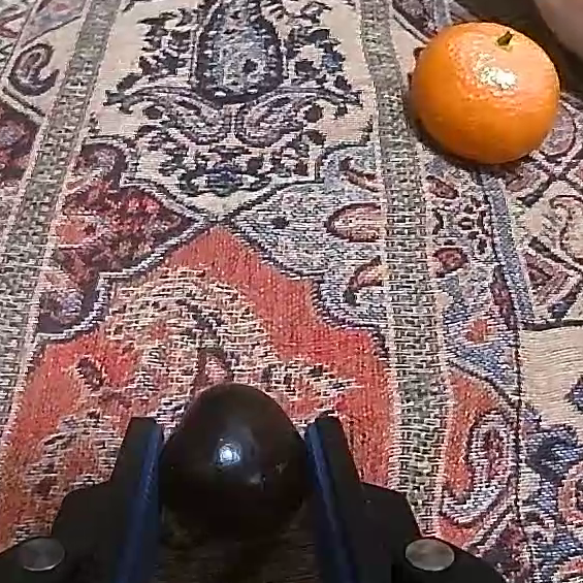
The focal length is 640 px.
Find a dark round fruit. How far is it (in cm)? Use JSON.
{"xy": [237, 460], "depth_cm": 10.9}
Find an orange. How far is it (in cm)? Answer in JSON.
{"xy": [484, 88], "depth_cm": 17.0}
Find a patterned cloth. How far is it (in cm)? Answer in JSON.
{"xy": [151, 172], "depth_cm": 18.3}
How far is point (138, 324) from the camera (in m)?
0.16
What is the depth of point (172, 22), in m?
0.22
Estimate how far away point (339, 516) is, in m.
0.09
